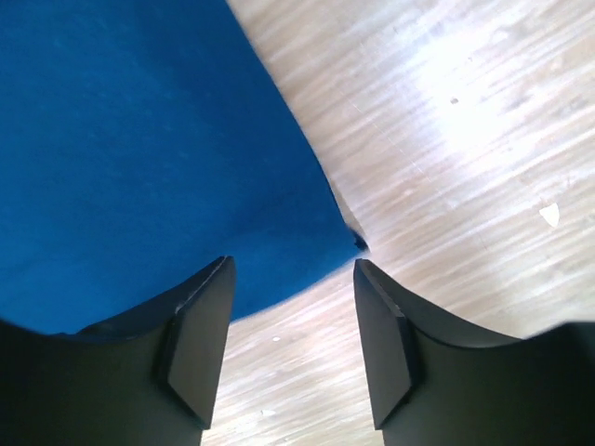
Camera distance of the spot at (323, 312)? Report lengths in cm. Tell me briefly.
About 24.5 cm.
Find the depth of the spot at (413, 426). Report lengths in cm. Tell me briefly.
About 7.7 cm.
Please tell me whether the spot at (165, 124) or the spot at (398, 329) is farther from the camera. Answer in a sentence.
It would be the spot at (165, 124).
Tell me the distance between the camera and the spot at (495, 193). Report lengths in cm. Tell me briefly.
20.3 cm, roughly.
